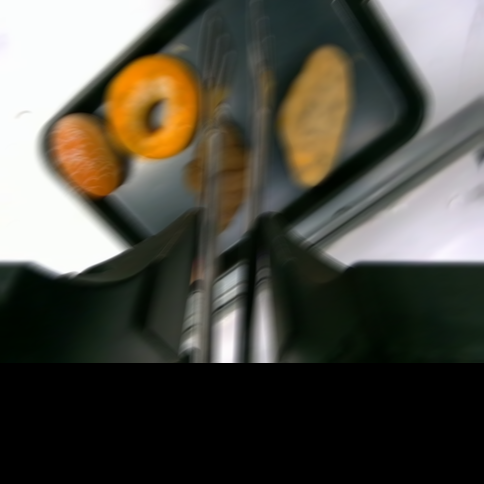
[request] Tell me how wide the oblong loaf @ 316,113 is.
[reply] 6.4 cm
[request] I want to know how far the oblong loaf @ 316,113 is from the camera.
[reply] 27.3 cm
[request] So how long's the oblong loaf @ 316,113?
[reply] 12.6 cm
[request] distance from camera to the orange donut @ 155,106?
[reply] 30.1 cm
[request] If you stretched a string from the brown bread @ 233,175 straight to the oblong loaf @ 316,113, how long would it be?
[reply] 9.5 cm
